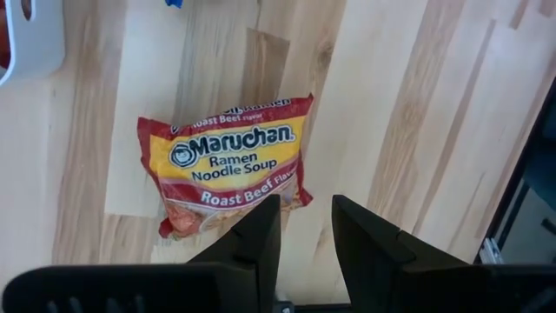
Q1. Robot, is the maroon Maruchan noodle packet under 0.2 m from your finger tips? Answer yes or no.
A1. Yes.

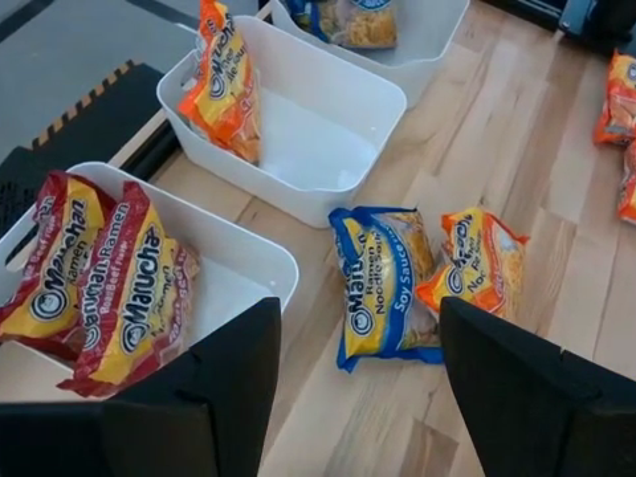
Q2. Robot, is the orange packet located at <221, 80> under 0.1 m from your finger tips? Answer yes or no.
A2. No.

